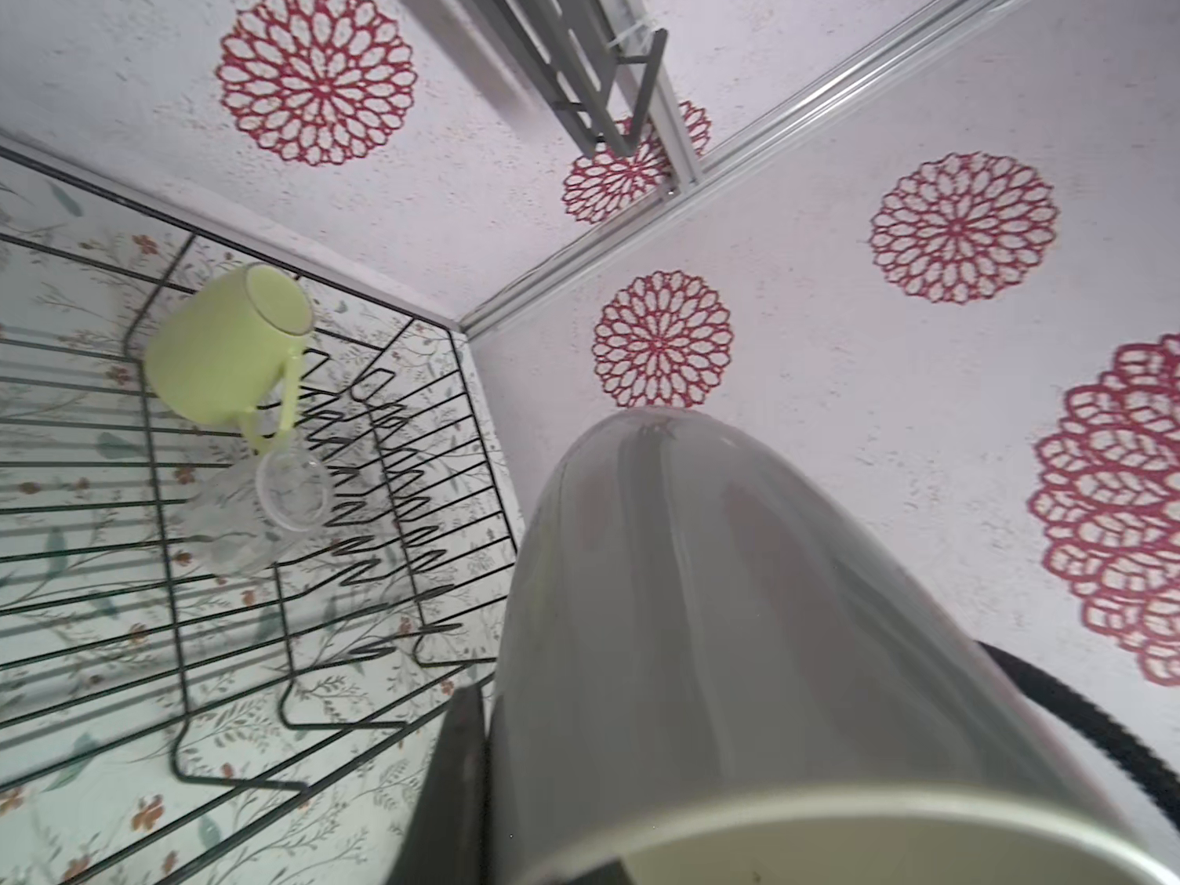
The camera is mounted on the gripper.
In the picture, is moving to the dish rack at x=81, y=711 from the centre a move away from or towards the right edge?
Away from
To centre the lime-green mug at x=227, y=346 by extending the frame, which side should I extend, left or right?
Left
